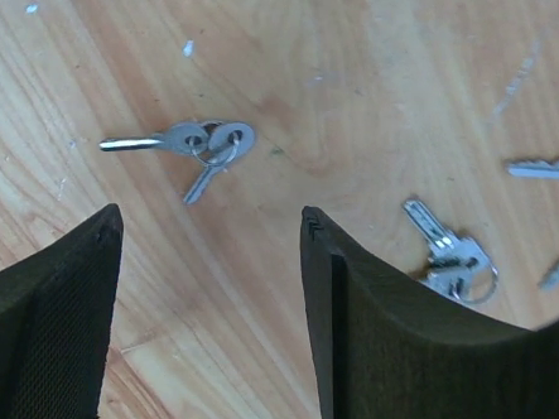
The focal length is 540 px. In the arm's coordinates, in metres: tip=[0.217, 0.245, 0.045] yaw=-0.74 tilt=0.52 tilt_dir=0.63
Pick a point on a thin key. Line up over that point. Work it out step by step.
Thin key: pixel (186, 139)
Where the gripper would land: (206, 177)
Error right in the picture ≈ -0.006 m
Error up in the picture ≈ 0.014 m
Picture right, in the arm's axes = (cos(yaw), sin(yaw)) = (cos(-0.74), sin(-0.74)) = (0.738, -0.674)
Picture up, in the arm's axes = (-sin(yaw), cos(yaw)) = (0.674, 0.738)
Move = error right * picture right + error up * picture up = -0.006 * (0.738, -0.674) + 0.014 * (0.674, 0.738) = (0.005, 0.014) m
Goal = tip + move = (0.217, 0.245) + (0.005, 0.014) = (0.222, 0.259) m
Distance to move = sqrt(0.005^2 + 0.014^2) = 0.015 m
Lined up already (within 0.02 m)? 0.015 < 0.02, so yes
